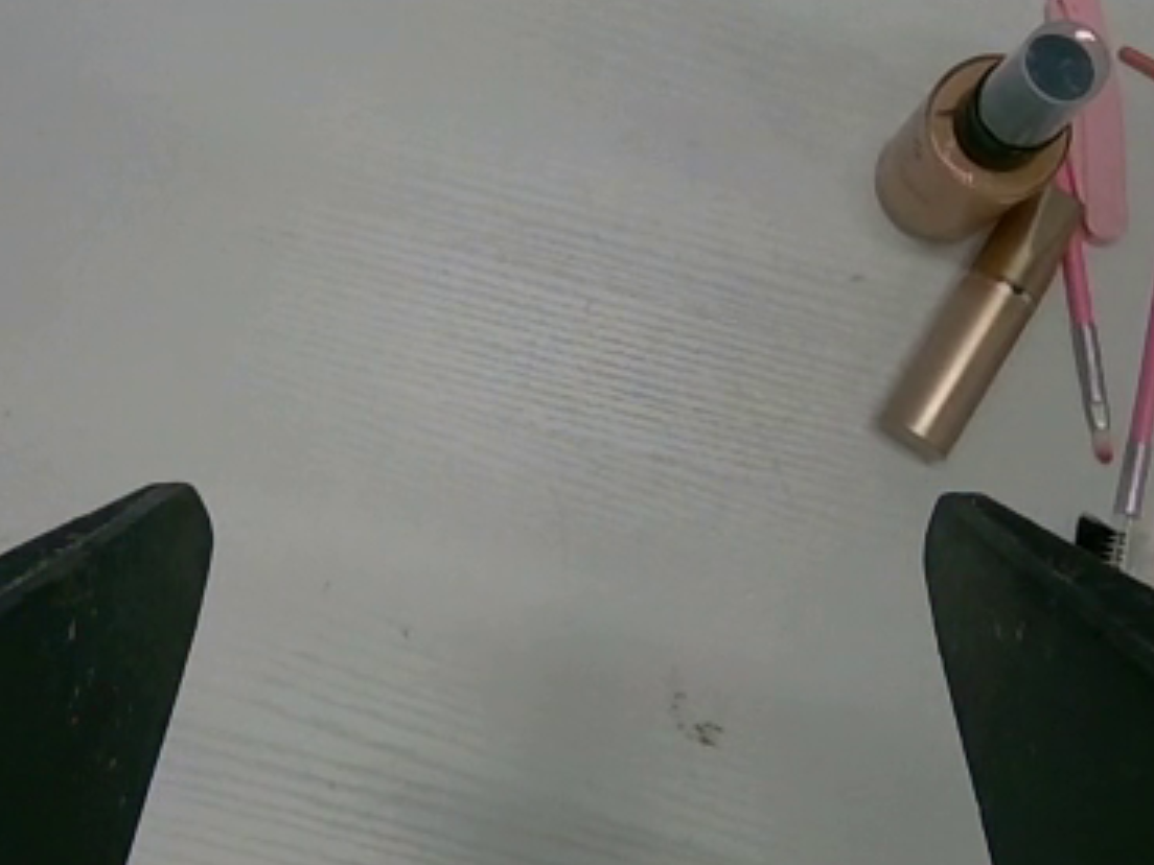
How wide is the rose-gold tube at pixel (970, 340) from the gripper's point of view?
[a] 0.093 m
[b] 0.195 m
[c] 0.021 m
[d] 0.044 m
c
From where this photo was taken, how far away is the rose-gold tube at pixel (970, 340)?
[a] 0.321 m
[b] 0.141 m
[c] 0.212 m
a
